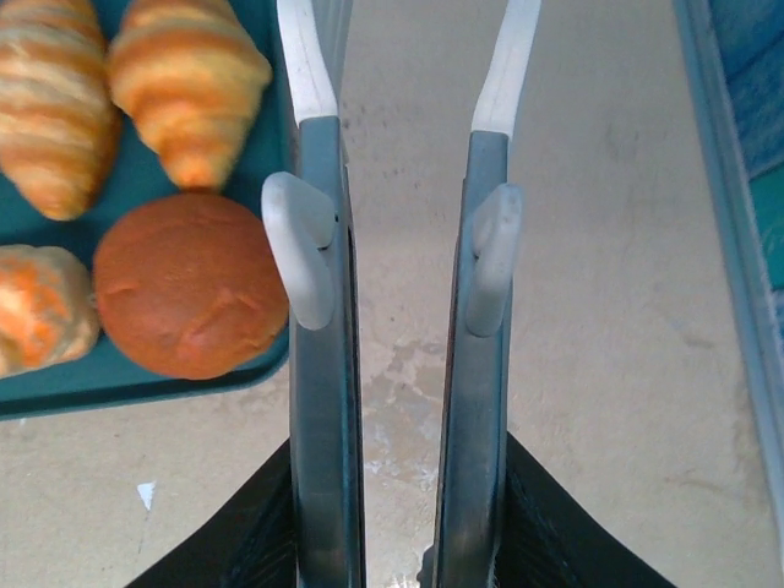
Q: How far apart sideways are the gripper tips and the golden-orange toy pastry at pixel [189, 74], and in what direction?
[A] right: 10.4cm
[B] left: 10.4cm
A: [B] left: 10.4cm
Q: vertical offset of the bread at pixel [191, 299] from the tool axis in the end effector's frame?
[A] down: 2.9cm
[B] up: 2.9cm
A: [A] down: 2.9cm
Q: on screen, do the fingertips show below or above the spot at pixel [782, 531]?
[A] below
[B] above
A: [B] above
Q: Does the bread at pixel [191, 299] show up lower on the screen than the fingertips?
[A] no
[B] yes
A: [A] no
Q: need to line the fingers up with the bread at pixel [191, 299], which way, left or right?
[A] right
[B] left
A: [B] left
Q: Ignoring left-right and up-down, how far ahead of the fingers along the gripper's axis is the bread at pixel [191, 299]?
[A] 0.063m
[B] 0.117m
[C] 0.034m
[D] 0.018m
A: [B] 0.117m
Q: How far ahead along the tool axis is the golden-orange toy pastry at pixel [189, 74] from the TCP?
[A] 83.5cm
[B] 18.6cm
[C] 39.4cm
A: [B] 18.6cm
